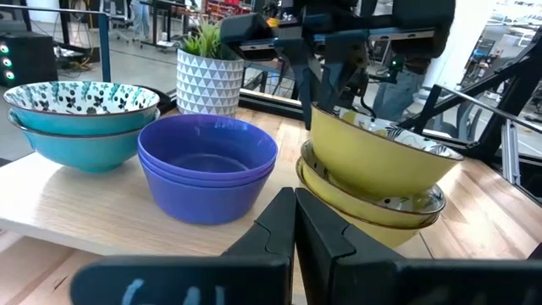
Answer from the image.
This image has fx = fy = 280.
Point (119, 93) appears at a camera distance of 31cm.
Point (452, 202) sits 45cm from the camera.
Point (56, 185) lies at roughly 24cm from the camera.
Point (308, 279) lies at roughly 8cm from the camera.
In terms of distance to the camera, between point (41, 135) and point (225, 153) the larger belongs to point (225, 153).
The camera sees point (401, 169) at a depth of 18cm.
A straight line from point (225, 153) to point (452, 202) would be 38cm long.
